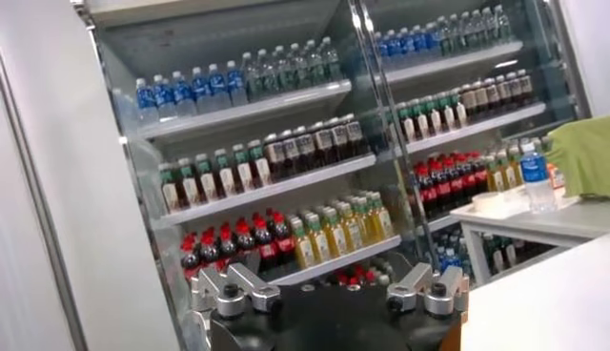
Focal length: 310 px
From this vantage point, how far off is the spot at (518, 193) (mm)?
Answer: 1194 mm
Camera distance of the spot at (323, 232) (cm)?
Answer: 127.5 cm
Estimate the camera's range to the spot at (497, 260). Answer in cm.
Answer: 139.7 cm
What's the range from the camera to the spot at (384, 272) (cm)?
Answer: 140.7 cm
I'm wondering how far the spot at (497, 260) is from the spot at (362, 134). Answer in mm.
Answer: 829 mm
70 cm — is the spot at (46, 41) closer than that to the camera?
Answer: nope
